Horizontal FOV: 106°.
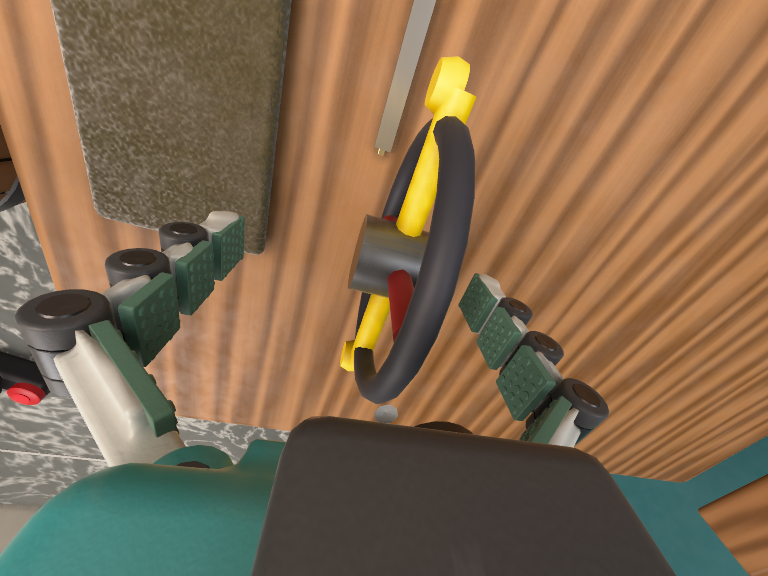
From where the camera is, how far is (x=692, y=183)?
1.089ft

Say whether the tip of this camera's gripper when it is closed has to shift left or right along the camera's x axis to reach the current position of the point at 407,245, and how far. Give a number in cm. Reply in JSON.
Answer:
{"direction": "right", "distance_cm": 2.5}

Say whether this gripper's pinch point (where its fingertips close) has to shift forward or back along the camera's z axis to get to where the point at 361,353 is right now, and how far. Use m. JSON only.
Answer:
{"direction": "forward", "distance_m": 0.077}

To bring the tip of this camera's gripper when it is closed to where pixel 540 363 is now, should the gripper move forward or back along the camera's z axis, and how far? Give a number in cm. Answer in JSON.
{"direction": "back", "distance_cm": 4.7}

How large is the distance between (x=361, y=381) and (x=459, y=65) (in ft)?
0.59

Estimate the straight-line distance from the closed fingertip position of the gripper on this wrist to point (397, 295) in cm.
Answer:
2.4

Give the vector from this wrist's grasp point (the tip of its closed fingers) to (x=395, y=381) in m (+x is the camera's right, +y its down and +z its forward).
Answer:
(0.016, 0.055, -0.016)

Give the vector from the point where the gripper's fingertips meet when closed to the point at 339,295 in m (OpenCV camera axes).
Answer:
(-0.050, 0.022, 0.245)

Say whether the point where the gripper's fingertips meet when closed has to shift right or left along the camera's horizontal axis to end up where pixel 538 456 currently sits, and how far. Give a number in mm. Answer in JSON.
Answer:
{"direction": "right", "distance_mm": 25}

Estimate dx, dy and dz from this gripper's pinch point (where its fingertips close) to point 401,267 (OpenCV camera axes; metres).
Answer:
(0.021, -0.001, 0.027)

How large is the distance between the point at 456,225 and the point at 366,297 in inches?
6.61

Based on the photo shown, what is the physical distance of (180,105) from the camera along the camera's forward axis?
25.0 cm

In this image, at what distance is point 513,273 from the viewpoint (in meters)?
0.39

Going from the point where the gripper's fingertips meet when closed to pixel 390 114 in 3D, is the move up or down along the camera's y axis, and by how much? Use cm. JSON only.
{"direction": "up", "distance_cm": 15.3}

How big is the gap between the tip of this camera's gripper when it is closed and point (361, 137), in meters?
0.20

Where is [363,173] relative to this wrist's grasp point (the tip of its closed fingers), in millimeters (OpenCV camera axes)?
(-11, -111, 162)

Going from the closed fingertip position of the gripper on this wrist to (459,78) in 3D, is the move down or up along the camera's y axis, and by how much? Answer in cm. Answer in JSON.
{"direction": "up", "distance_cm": 9.1}

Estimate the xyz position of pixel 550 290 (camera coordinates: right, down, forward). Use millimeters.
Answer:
(234, 4, 405)

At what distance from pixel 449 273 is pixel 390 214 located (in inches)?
6.42

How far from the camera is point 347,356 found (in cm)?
24.5
